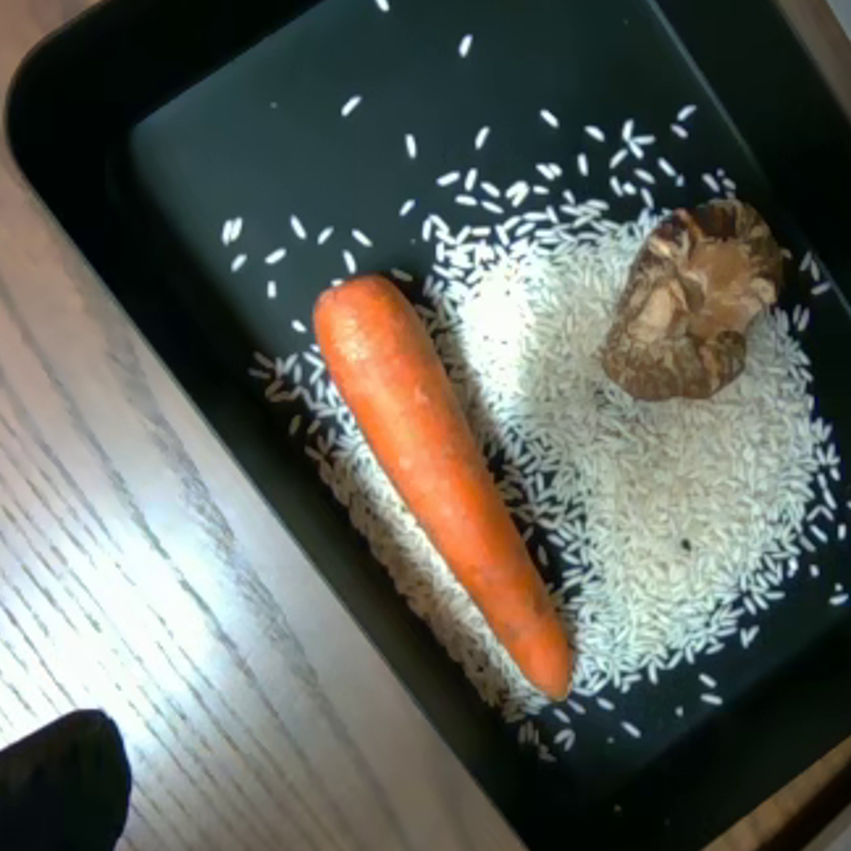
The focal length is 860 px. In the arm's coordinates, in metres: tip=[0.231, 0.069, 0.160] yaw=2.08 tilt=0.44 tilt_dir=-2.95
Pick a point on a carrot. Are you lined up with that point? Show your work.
Carrot: at (450, 505)
Spot straight below the gripper: (454, 548)
Offset right in the picture ≈ -0.001 m
Offset up in the picture ≈ 0.013 m
Picture right, in the arm's axes = (cos(yaw), sin(yaw)) = (cos(2.08), sin(2.08)) = (-0.487, 0.873)
Picture up, in the arm's axes = (-sin(yaw), cos(yaw)) = (-0.873, -0.487)
Move = offset right × picture right + offset up × picture up = -0.001 × (-0.487, 0.873) + 0.013 × (-0.873, -0.487) = (-0.011, -0.007) m
New position = tip + move = (0.231, 0.069) + (-0.011, -0.007) = (0.220, 0.062) m
Length of the move = √((-0.011)² + (-0.007)²) = 0.013 m
Lined up (within 0.02 m)? 0.013 < 0.02, so yes
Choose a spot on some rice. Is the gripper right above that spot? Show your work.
Rice: at (684, 476)
Spot straight below the gripper: (454, 548)
Offset right in the picture ≈ 0.072 m
Offset up in the picture ≈ 0.019 m
Picture right, in the arm's axes = (cos(yaw), sin(yaw)) = (cos(2.08), sin(2.08)) = (-0.487, 0.873)
Picture up, in the arm's axes = (-sin(yaw), cos(yaw)) = (-0.873, -0.487)
Move = offset right × picture right + offset up × picture up = 0.072 × (-0.487, 0.873) + 0.019 × (-0.873, -0.487) = (-0.052, 0.054) m
New position = tip + move = (0.231, 0.069) + (-0.052, 0.054) = (0.179, 0.123) m
Length of the move = √((-0.052)² + 0.054²) = 0.075 m
Lined up (within 0.02 m)? 0.075 ≥ 0.02, so no
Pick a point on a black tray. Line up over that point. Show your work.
Black tray: at (214, 135)
Spot straight below the gripper: (454, 548)
Offset right in the picture ≈ -0.069 m
Offset up in the picture ≈ 0.119 m
Picture right, in the arm's axes = (cos(yaw), sin(yaw)) = (cos(2.08), sin(2.08)) = (-0.487, 0.873)
Picture up, in the arm's axes = (-sin(yaw), cos(yaw)) = (-0.873, -0.487)
Move = offset right × picture right + offset up × picture up = -0.069 × (-0.487, 0.873) + 0.119 × (-0.873, -0.487) = (-0.070, -0.118) m
New position = tip + move = (0.231, 0.069) + (-0.070, -0.118) = (0.161, -0.049) m
Length of the move = √((-0.070)² + (-0.118)²) = 0.137 m
Lined up already (within 0.02 m)? 0.137 ≥ 0.02, so no
